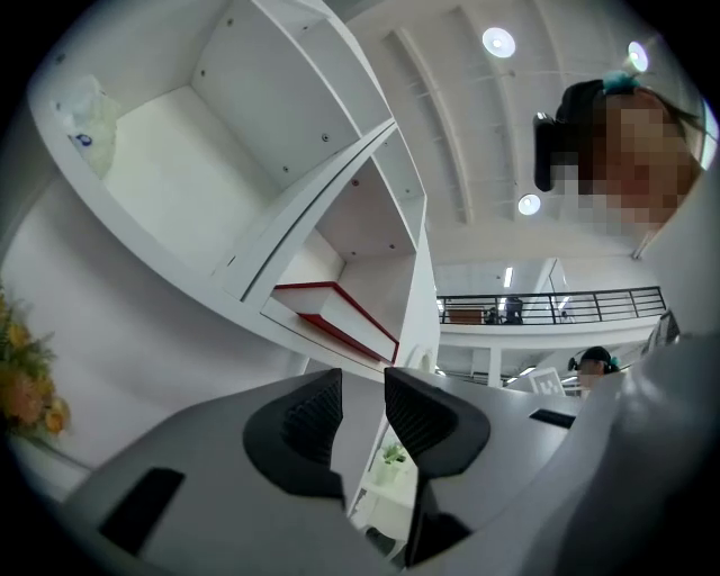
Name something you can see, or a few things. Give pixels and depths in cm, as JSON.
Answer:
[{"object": "red book", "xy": [334, 315], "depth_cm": 14.7}]

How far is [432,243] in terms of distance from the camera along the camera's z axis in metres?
5.267

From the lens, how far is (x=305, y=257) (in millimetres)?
431

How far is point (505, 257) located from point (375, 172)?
6.203 meters

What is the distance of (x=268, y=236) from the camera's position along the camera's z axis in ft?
0.395

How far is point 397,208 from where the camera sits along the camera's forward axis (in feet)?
1.094

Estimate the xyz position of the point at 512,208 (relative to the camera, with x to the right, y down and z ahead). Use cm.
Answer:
(426.6, -222.3, 360.3)

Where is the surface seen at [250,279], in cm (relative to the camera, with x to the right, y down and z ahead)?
(-7.9, -0.5, 10.8)

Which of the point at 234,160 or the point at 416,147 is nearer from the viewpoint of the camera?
the point at 234,160

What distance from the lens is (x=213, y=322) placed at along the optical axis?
256 millimetres

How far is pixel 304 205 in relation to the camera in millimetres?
148

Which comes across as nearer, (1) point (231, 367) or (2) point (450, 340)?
(1) point (231, 367)

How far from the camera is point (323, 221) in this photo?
42.3 cm

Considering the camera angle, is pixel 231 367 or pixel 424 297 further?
pixel 424 297

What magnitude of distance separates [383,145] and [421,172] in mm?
4629

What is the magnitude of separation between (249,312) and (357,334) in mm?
105

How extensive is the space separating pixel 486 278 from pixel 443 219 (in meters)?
2.424

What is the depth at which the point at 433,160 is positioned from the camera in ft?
11.670
